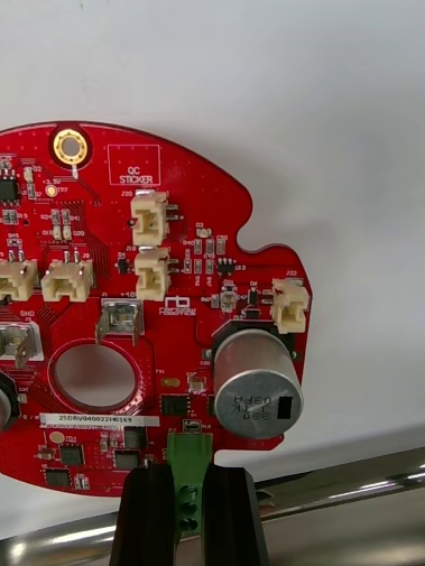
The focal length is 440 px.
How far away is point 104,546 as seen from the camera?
0.463ft

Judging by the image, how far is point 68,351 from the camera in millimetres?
104

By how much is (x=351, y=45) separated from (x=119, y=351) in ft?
0.284

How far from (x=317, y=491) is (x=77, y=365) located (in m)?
0.090

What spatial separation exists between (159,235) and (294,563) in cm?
10.8

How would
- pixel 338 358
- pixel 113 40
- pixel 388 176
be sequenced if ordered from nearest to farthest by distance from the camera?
pixel 113 40, pixel 388 176, pixel 338 358

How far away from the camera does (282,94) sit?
0.098 metres

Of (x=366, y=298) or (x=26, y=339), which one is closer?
(x=26, y=339)

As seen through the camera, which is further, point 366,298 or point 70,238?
point 366,298

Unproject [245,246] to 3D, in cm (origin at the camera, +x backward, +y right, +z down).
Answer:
(-11.2, 0.8, -0.9)

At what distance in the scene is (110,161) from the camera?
3.39 inches

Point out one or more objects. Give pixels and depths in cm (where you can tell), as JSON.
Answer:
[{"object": "metal tray", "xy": [380, 492], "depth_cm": 14.2}, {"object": "round red circuit board", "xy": [125, 318], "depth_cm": 10.0}, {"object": "small green connector", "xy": [187, 451]}]

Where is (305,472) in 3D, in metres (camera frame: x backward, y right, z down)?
(-0.149, 0.031, 0.063)

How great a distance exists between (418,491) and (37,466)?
116 mm

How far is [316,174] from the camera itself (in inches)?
4.19

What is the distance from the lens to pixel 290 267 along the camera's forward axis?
0.326 ft

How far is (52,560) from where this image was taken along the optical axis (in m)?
0.140

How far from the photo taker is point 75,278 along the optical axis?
0.090m
